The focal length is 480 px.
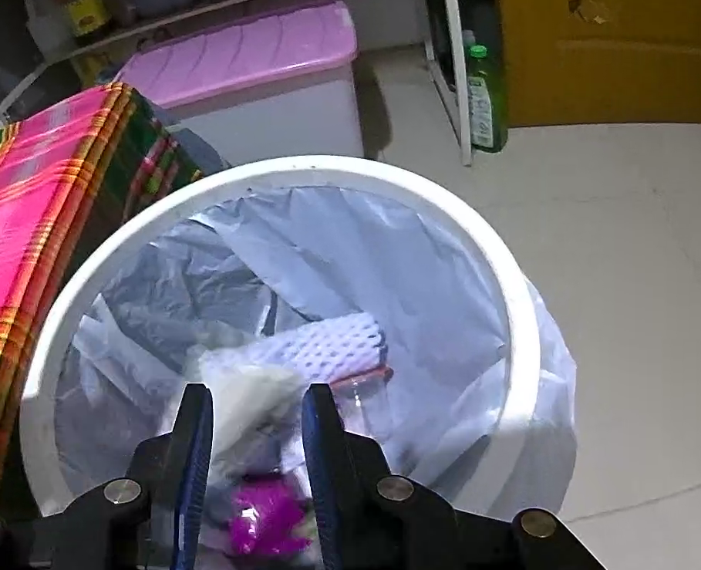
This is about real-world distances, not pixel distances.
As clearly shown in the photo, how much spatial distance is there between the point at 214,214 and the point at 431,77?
3.746 feet

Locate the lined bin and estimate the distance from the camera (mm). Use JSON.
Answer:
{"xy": [510, 304], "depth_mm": 191}

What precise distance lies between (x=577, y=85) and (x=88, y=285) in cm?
107.3

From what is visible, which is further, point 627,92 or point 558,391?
point 627,92

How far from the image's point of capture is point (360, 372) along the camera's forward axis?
0.947 feet

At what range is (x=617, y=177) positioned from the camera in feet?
2.981

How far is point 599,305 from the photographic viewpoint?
28.91 inches

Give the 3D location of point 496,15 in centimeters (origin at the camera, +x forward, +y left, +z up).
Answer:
(87.9, -34.4, 57.1)

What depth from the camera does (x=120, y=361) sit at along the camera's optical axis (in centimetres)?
25.3

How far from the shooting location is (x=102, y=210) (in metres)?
0.293

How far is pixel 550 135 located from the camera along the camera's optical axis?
1.017m

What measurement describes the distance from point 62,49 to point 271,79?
0.694m

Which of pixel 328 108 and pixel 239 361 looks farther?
pixel 328 108

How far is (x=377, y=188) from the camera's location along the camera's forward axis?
25.9 centimetres

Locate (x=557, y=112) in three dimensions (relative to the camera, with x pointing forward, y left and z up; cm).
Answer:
(99.0, -50.3, 39.3)

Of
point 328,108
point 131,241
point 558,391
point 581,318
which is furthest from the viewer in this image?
point 328,108

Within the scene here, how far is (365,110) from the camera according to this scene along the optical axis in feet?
3.902

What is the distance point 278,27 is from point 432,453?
923mm
